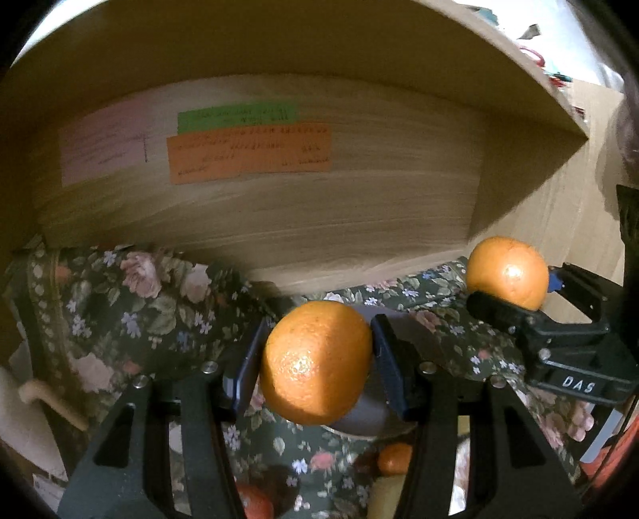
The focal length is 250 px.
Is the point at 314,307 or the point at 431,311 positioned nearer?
the point at 314,307

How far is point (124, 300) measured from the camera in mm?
178

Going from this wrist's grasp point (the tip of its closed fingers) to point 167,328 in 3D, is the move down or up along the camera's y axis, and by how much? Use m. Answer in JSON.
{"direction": "down", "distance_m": 0.039}

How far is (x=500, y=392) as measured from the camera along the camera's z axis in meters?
0.055

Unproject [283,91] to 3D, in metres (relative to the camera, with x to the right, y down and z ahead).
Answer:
(-0.042, -0.194, 0.237)

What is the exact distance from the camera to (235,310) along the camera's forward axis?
0.299m

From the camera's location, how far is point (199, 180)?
0.260 metres

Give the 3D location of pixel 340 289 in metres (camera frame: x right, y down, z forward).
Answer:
(0.035, 0.052, 0.400)

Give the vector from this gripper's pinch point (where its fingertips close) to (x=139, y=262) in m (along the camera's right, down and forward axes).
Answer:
(-0.170, -0.030, 0.057)

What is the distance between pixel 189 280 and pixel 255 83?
0.770 feet

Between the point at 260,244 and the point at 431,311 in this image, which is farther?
the point at 431,311

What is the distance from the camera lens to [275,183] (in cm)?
29.5

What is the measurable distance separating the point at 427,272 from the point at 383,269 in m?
0.101

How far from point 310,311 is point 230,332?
0.222 meters

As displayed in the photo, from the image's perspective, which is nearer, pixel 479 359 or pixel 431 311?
pixel 479 359

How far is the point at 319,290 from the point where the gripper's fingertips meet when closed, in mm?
257

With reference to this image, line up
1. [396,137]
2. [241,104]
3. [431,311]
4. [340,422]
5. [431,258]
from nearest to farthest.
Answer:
[340,422] < [241,104] < [396,137] < [431,311] < [431,258]

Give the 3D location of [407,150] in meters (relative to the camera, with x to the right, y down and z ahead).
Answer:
(0.130, -0.159, 0.324)

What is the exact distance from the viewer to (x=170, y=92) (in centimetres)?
19.3

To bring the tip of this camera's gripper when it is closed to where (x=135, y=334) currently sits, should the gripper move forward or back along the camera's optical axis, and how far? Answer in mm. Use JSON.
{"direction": "forward", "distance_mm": 57}

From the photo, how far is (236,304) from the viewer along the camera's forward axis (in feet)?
1.010

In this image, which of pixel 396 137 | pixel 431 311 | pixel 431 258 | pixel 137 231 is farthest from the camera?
pixel 431 258

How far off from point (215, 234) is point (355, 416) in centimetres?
27.5

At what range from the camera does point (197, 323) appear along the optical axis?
0.241 metres

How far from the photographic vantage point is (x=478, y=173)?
0.381 metres

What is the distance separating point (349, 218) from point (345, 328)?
271mm

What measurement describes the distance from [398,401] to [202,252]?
1.006ft
